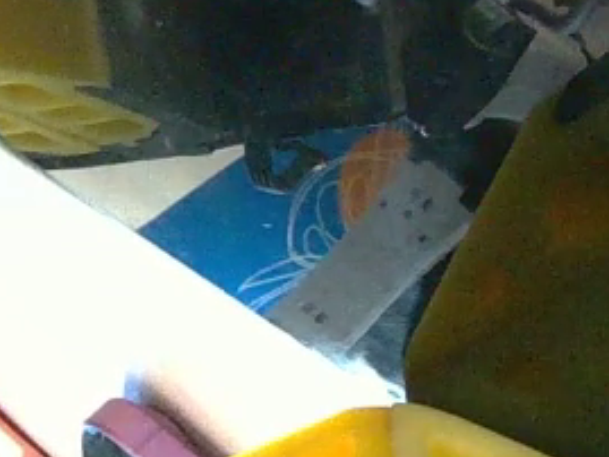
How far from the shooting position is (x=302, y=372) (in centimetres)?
13.2

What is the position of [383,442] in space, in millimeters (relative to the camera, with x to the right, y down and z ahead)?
(7, 19, 83)

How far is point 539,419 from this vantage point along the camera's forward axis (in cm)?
8.2

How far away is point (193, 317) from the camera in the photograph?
0.146m

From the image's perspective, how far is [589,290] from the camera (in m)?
0.079

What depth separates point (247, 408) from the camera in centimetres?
15.1

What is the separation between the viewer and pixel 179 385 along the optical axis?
6.46 inches

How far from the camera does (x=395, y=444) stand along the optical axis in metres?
0.083

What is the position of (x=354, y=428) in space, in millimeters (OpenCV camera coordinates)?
(5, 19, 87)

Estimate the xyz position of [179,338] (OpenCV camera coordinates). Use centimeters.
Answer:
(-2.0, 1.8, 15.3)

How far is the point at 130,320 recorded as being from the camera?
0.163 meters

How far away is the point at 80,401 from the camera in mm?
204
